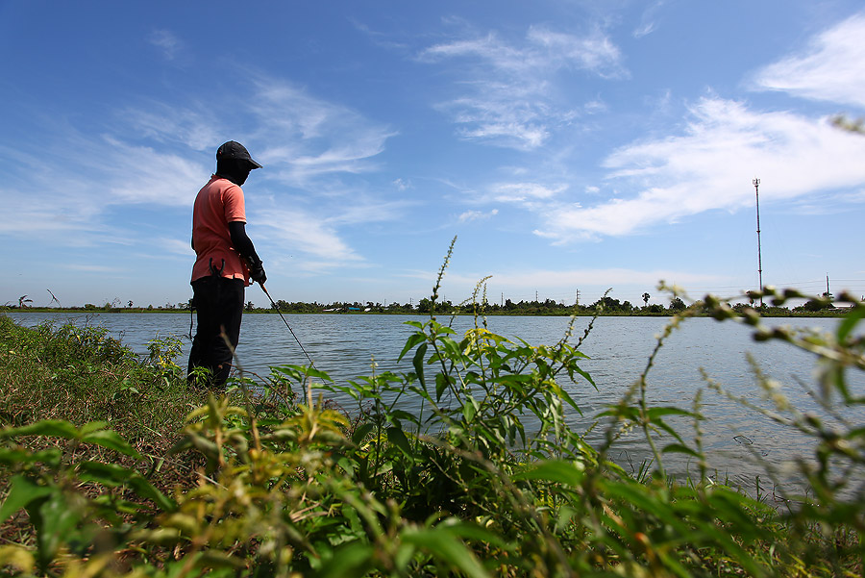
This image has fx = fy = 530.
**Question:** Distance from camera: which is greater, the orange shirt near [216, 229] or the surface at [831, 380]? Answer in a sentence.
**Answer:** Of the orange shirt near [216, 229] and the surface at [831, 380], the more remote from the camera is the orange shirt near [216, 229].

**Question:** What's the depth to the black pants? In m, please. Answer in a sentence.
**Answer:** Measured from the camera, the black pants is 3.52 m away.

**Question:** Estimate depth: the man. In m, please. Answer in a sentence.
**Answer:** The z-distance from the camera to the man is 3.58 m.

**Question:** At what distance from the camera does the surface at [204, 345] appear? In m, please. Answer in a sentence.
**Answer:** The estimated depth of the surface at [204, 345] from the camera is 3.61 m.

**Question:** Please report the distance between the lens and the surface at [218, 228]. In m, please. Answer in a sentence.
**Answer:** The distance between the lens and the surface at [218, 228] is 3.62 m.

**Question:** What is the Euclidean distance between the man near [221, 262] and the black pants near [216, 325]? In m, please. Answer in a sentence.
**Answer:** The vector from the man near [221, 262] to the black pants near [216, 325] has a length of 0.43 m.

